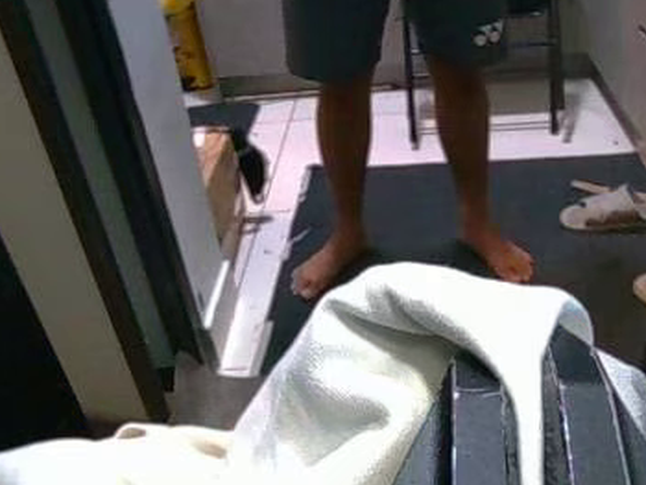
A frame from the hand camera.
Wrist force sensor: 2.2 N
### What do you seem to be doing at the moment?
Holding or handling a white cloth

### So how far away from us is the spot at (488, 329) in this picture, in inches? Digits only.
3.8

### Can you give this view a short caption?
Barefoot person standing on a dark mat

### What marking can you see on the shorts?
There is a small, pale logo near the hem of one leg.

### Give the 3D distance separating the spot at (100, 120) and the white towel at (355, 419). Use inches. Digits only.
38.4

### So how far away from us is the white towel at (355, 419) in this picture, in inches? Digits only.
4.6

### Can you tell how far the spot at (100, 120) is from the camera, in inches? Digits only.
40.5

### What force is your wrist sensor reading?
2.2 N

